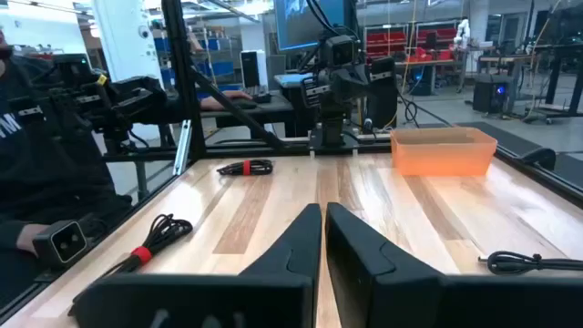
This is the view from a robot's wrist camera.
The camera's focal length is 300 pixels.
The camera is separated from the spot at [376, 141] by 0.789 meters.
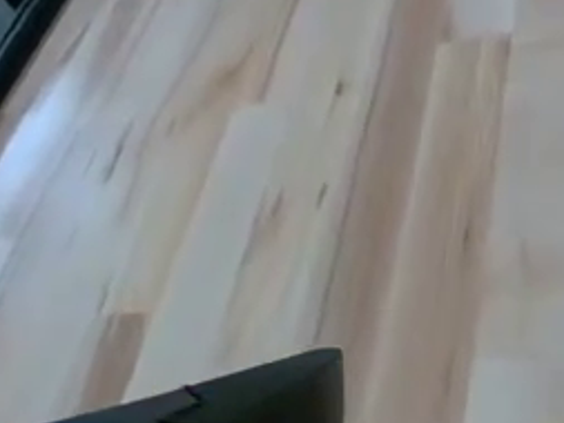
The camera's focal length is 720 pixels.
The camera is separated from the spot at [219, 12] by 0.558 meters.
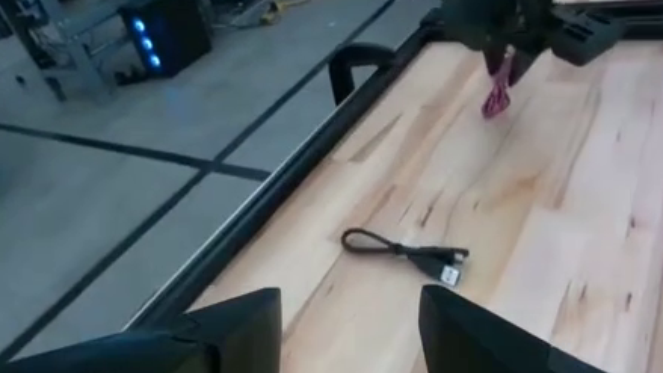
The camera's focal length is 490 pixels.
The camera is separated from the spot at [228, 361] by 0.069 meters.
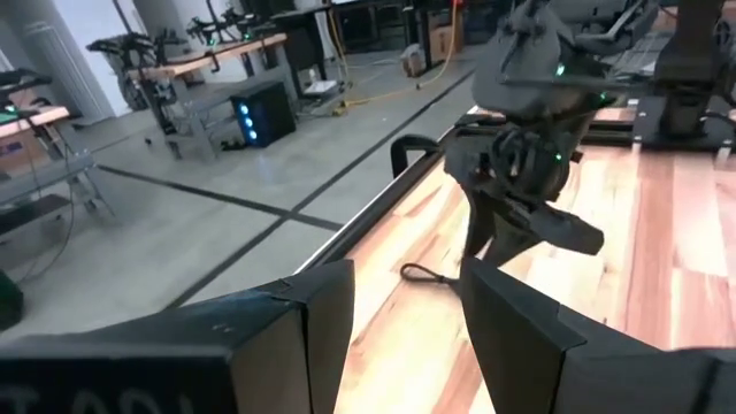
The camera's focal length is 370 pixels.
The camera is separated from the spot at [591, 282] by 0.402 meters.
